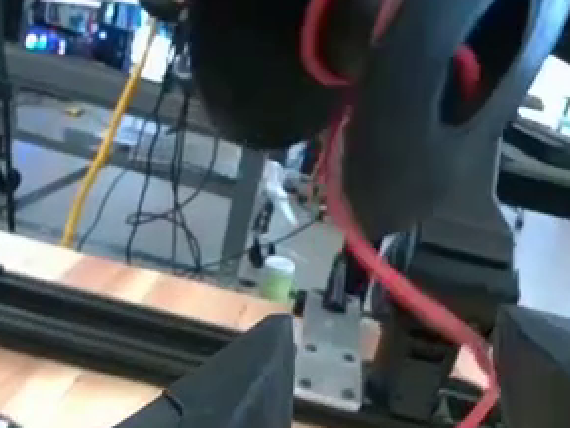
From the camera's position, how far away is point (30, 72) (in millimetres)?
1992

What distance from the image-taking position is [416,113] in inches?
3.69

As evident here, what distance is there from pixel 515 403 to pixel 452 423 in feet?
1.247

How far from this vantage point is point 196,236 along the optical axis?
2.315 m

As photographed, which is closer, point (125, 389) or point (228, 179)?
point (125, 389)

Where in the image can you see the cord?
(375, 272)

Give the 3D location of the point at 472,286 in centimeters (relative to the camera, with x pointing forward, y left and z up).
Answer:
(39.7, -11.9, -4.6)

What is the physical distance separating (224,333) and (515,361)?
0.417 metres

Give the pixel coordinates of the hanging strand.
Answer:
(430, 310)

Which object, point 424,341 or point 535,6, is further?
point 424,341

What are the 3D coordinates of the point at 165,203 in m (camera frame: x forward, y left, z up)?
(2.515, 0.455, 0.040)

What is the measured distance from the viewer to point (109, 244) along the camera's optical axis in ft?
7.552

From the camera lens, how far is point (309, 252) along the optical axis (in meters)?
2.333

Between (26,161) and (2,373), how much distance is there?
8.879 ft

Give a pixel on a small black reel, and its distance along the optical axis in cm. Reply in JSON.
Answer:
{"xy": [285, 46], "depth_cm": 10.8}

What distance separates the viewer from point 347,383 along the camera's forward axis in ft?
1.489

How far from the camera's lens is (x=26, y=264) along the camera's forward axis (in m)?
0.559

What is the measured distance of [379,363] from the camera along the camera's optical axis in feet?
1.454

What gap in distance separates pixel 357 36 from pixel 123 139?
7.025 ft
